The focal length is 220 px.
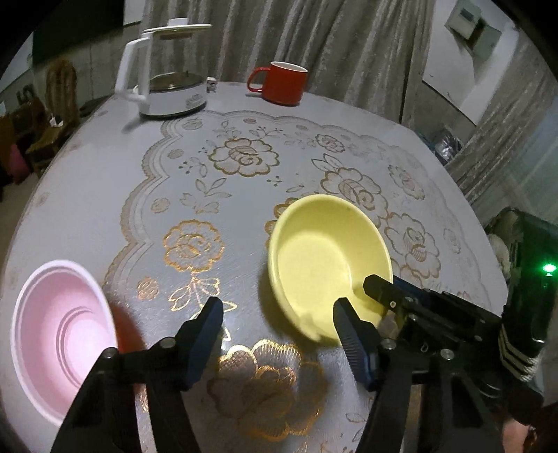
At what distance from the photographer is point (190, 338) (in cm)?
7.9

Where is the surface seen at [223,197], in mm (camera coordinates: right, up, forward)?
(-56, 48, 216)

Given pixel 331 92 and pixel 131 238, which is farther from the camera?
pixel 331 92

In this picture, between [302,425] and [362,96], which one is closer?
[302,425]

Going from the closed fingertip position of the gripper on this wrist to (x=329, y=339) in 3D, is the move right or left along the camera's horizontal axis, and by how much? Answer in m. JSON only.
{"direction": "right", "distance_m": 0.037}

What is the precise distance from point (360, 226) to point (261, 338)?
0.132 m

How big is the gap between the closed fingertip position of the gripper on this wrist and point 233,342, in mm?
55

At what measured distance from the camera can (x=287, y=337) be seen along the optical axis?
159 millimetres

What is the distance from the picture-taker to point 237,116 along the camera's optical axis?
0.315m

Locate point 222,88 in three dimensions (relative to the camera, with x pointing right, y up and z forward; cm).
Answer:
(-12.3, 35.3, 38.2)

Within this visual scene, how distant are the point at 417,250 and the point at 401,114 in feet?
5.167

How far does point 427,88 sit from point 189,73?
235.5 cm

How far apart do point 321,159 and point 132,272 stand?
0.919 feet

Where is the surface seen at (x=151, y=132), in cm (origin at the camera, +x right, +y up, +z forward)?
(-19.1, 16.8, 25.4)

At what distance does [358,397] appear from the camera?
0.140 metres

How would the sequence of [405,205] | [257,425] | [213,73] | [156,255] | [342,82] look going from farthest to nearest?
[342,82], [213,73], [405,205], [156,255], [257,425]

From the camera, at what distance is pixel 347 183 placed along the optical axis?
0.281 m

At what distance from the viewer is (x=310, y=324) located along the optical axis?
0.164 meters

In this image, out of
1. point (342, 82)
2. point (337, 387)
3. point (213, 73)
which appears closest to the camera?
point (337, 387)

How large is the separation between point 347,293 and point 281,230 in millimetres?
87

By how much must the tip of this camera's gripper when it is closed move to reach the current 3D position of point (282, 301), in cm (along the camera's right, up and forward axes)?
(0.4, -0.3, 0.3)

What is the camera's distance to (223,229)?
0.646 feet

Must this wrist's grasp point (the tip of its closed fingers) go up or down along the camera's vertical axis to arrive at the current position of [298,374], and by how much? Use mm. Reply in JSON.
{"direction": "down", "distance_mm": 68}

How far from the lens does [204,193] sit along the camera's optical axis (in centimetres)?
21.5

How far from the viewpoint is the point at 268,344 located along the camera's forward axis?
0.501 feet

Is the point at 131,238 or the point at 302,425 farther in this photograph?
the point at 131,238

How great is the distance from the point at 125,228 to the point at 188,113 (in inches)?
9.64
